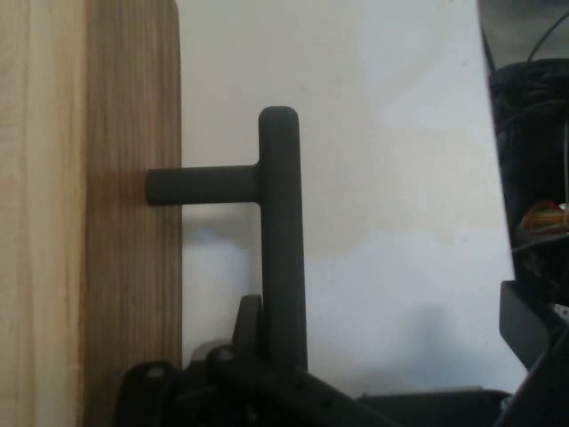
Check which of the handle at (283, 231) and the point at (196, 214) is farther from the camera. The point at (196, 214).
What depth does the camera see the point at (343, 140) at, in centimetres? It's roughly 26.4 centimetres from the lens.
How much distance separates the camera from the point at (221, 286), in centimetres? About 25.7 centimetres.
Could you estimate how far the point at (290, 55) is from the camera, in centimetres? Close to 27.1 centimetres.
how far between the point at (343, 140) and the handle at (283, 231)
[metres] ~0.114 metres
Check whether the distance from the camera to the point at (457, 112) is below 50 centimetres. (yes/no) yes
